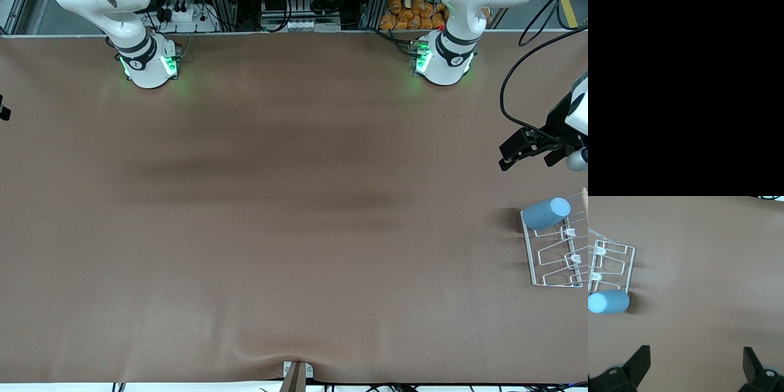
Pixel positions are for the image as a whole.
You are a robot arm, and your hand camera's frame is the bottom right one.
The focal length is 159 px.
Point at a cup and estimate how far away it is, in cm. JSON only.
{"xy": [609, 302], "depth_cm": 41.6}
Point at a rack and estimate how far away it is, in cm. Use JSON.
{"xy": [630, 268], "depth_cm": 55.8}
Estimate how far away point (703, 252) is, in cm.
57.3
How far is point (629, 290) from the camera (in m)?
0.564
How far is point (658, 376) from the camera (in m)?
0.580
